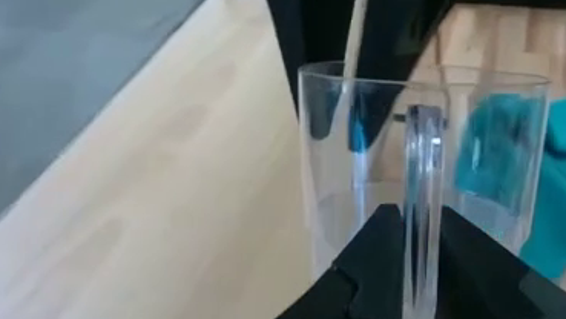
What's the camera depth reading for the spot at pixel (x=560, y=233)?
Roughly 358 mm from the viewpoint.
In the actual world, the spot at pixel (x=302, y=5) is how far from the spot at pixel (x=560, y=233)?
Somewhere around 313 mm.
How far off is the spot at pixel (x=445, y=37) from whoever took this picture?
Somewhere near 570 mm.
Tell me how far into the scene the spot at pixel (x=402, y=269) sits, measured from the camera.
I'd say 75 mm.
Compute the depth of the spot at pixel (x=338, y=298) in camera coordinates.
Depth: 66 mm.
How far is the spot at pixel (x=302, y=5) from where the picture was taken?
149 mm, roughly.
